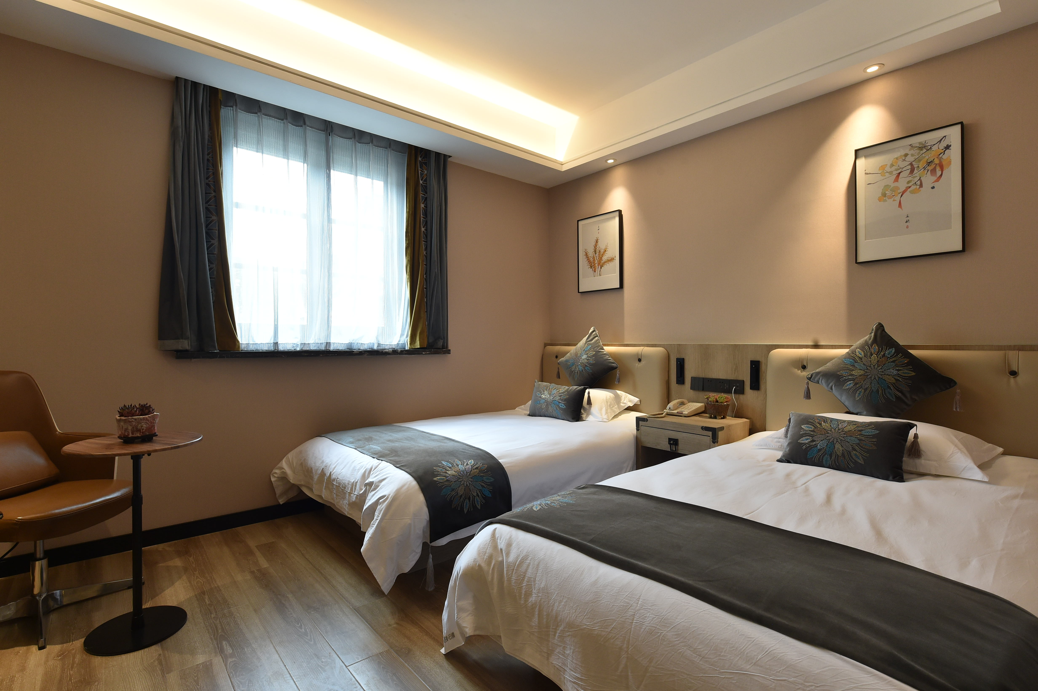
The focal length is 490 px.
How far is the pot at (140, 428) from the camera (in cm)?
179.0
